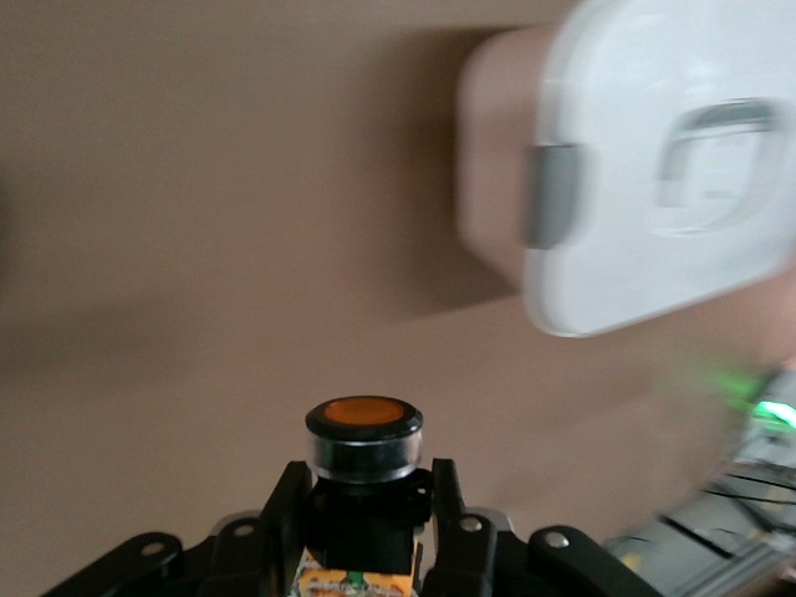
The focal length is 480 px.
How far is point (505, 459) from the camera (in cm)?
66.2
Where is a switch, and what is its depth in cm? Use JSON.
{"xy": [362, 438], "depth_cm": 12.6}
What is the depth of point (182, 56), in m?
0.317
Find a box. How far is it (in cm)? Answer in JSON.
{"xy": [659, 162], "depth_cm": 33.9}
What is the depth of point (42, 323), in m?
0.339
